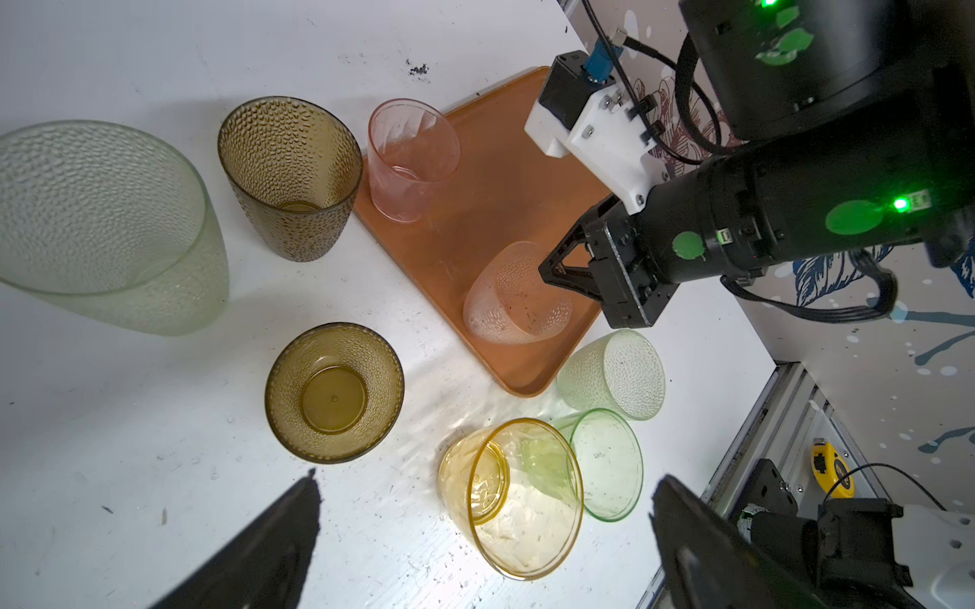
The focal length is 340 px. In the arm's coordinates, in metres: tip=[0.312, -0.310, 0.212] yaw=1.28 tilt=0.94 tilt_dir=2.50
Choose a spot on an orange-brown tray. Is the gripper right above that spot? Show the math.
Orange-brown tray: pixel (516, 195)
Where the gripper would land: (371, 467)
Gap right in the picture ≈ 0.131 m
Gap up in the picture ≈ 0.267 m
Picture right, in the arm's axes = (cos(yaw), sin(yaw)) = (cos(1.28), sin(1.28)) = (0.287, 0.958)
Picture up, in the arm's axes = (-sin(yaw), cos(yaw)) = (-0.958, 0.287)
Move = gap right × picture right + gap up × picture up = 0.131 × (0.287, 0.958) + 0.267 × (-0.958, 0.287) = (-0.218, 0.202) m
Target = tip + move = (0.312, -0.310) + (-0.218, 0.202) = (0.094, -0.108) m
Distance to move = √((-0.218)² + 0.202²) = 0.297 m
Lined up (within 0.02 m)? 0.297 ≥ 0.02, so no
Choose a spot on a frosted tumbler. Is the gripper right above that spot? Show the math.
Frosted tumbler: pixel (414, 144)
Where the gripper would land: (371, 467)
Gap right in the picture ≈ 0.002 m
Gap up in the picture ≈ 0.253 m
Picture right, in the arm's axes = (cos(yaw), sin(yaw)) = (cos(1.28), sin(1.28)) = (0.287, 0.958)
Picture up, in the arm's axes = (-sin(yaw), cos(yaw)) = (-0.958, 0.287)
Move = gap right × picture right + gap up × picture up = 0.002 × (0.287, 0.958) + 0.253 × (-0.958, 0.287) = (-0.242, 0.075) m
Target = tip + move = (0.312, -0.310) + (-0.242, 0.075) = (0.070, -0.235) m
Distance to move = √((-0.242)² + 0.075²) = 0.253 m
Lined up (within 0.02 m)? 0.253 ≥ 0.02, so no
